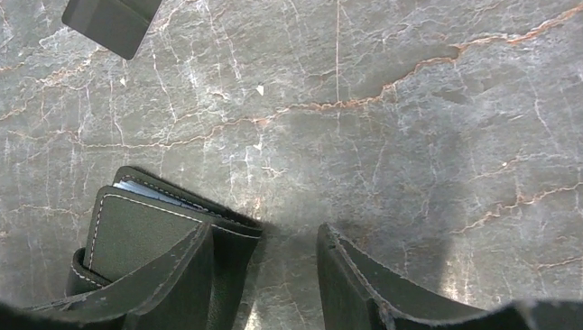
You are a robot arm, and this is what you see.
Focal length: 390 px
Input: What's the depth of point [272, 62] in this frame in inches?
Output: 6.6
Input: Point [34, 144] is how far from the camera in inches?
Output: 7.8
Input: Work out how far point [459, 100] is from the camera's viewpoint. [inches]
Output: 5.7
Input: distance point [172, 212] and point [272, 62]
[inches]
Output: 2.9
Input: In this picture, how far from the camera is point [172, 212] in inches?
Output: 6.1
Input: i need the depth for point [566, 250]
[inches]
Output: 5.2
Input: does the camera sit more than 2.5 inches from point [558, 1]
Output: yes
